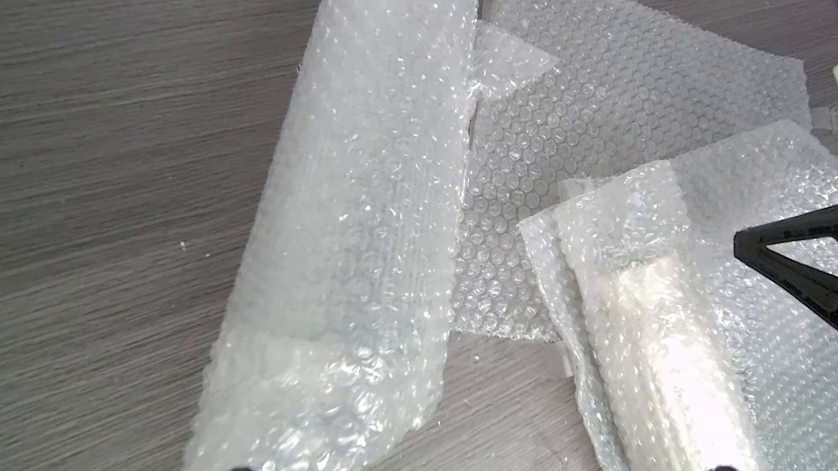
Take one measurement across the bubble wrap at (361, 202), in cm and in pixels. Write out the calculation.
Real span ≈ 8.3 cm
Edge pixels: (269, 174), (455, 231)
Span in pixels = √((455 - 269)² + (231 - 174)²) = 195 px
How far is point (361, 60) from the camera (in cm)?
19.6
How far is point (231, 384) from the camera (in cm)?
16.2
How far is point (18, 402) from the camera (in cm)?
20.3
